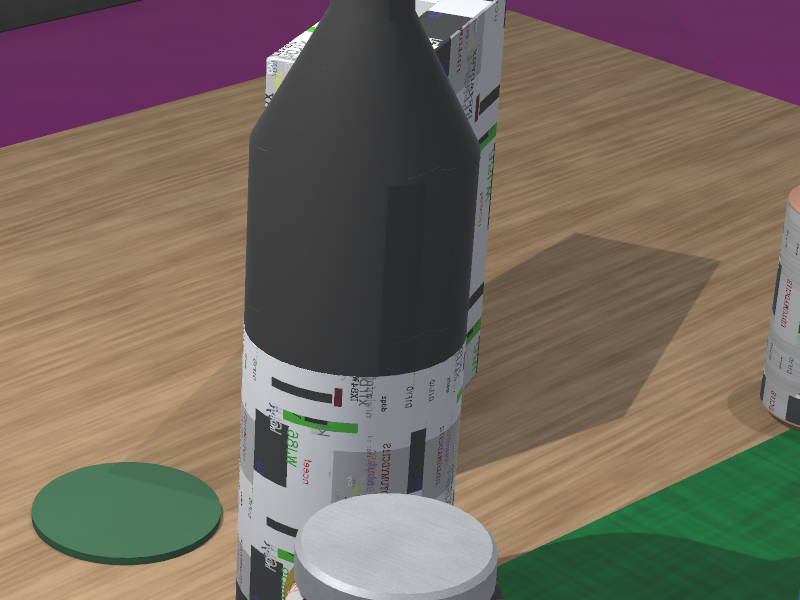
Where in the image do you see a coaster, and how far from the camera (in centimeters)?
(126, 513), 102.1 centimeters

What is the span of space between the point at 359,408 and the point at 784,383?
0.371m

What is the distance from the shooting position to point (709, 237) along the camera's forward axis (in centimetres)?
137.3

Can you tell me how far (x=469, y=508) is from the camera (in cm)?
105.1

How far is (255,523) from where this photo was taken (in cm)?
87.4

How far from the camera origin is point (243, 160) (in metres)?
1.446

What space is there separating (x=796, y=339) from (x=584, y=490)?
0.142 meters

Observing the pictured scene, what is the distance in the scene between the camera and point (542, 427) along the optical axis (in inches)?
44.49

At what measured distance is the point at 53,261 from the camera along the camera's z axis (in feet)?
4.210

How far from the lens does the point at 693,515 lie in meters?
1.055

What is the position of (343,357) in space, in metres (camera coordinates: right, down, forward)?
(-0.021, 0.022, 0.822)

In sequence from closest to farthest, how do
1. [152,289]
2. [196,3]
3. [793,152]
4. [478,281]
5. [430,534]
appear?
[430,534], [478,281], [152,289], [793,152], [196,3]

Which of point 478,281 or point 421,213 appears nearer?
point 421,213

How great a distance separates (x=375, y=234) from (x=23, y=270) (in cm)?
51.3

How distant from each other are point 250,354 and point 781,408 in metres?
0.388

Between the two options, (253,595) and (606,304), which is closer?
(253,595)

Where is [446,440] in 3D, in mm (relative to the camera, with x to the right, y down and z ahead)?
(18, 55, 862)

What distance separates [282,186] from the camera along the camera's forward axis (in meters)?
0.806
